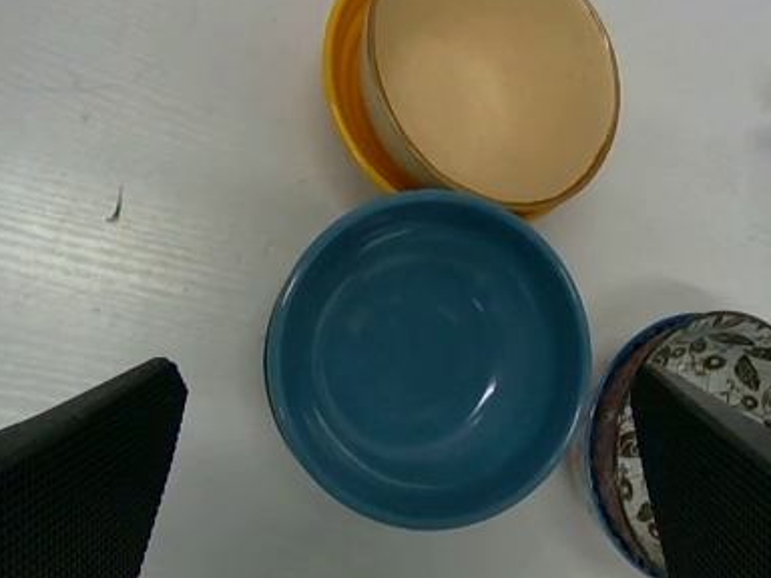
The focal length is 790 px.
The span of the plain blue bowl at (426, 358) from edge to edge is 11.6cm.
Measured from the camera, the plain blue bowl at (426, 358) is 30.9cm away.
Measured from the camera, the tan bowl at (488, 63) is 35.3cm away.
